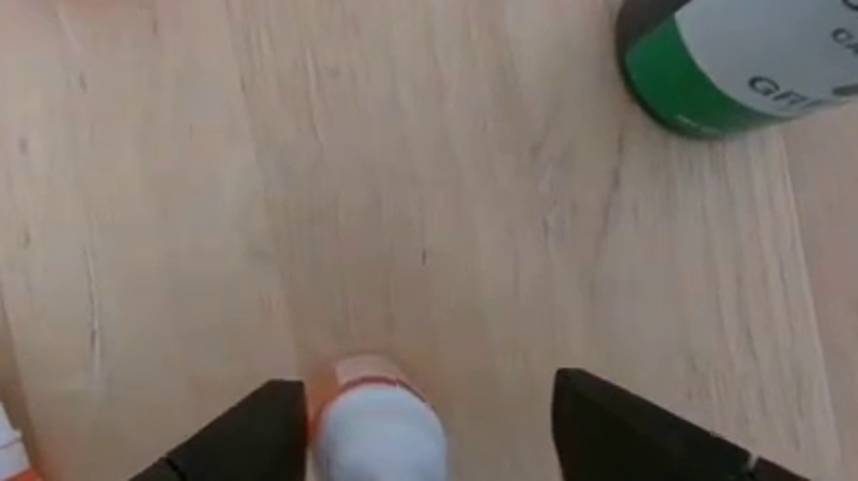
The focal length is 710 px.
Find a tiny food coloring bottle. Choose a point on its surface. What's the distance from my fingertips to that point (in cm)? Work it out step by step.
Where the fingertips would meet: pixel (433, 394), depth ≈ 10.9 cm
Tiny food coloring bottle: pixel (380, 458), depth ≈ 8.6 cm
Ahead = object depth − fingertip depth = 8.6 − 10.9 = -2.3 cm
Right of the fingertips ≈ -0.9 cm
Down from the fingertips ≈ 0.4 cm
Total distance = √(ahead² + right² + down²) = √((-2.3)² + (-0.9)² + 0.4²) = 2.5 cm
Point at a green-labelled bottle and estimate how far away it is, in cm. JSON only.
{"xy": [817, 1], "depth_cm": 7.9}
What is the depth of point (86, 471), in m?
0.119
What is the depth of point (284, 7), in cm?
12.2
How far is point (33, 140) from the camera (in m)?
0.120
